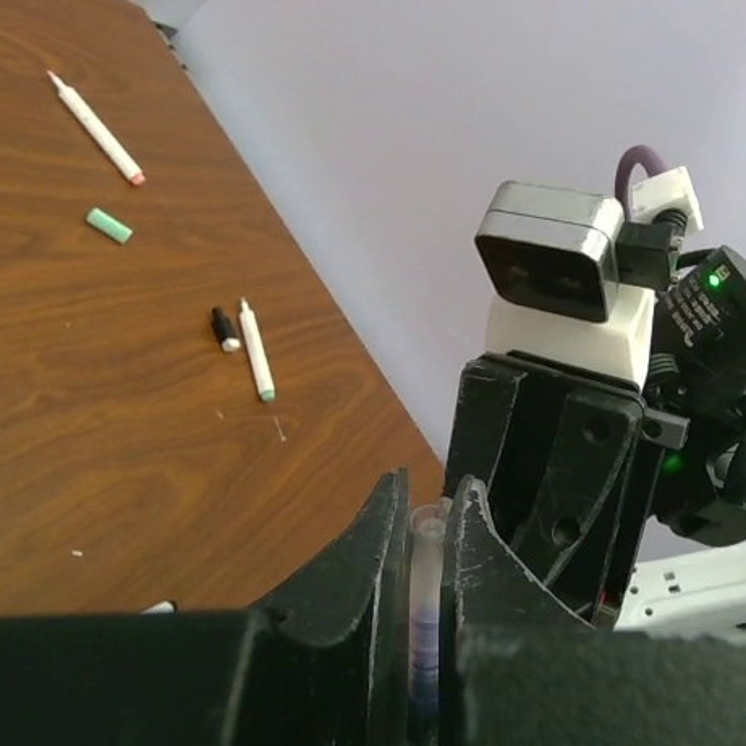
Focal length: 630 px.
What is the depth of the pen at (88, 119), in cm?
50.8
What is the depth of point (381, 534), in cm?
11.0
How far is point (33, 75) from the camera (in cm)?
52.0
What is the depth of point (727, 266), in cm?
25.1
